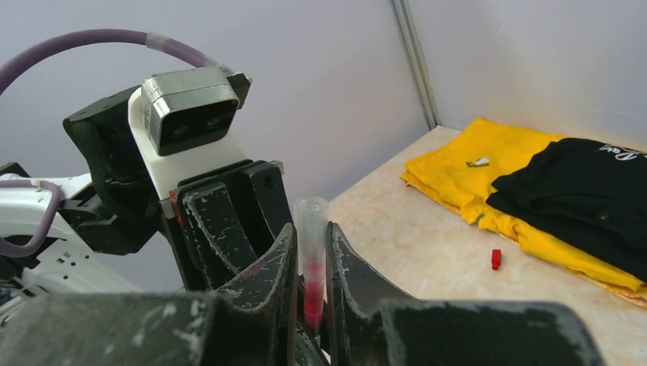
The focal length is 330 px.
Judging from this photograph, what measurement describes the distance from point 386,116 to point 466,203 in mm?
386

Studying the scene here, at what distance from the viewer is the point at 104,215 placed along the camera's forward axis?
0.268m

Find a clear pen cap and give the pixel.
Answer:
(310,221)

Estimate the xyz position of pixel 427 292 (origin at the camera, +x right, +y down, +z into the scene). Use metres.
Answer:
(0.166, 0.171, 0.526)

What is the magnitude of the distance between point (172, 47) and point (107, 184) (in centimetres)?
11.8

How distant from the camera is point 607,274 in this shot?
0.412 metres

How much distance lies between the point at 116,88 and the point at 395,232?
617 millimetres

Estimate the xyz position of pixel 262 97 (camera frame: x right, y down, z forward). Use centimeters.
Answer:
(-13.9, -19.9, 75.3)

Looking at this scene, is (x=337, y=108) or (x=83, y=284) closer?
(x=83, y=284)

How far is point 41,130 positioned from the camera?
60.7 centimetres

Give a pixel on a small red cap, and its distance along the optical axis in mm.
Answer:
(495, 258), 509 mm

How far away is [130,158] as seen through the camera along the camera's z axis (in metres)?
0.231

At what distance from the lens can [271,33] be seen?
0.719m

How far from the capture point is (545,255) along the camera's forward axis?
466 millimetres

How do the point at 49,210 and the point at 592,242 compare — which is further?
the point at 592,242

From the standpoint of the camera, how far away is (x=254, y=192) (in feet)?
0.623

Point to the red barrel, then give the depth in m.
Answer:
[313, 293], 0.158 m

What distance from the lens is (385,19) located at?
32.27 inches

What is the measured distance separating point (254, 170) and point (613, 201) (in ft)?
1.762

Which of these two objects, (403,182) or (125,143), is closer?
(125,143)
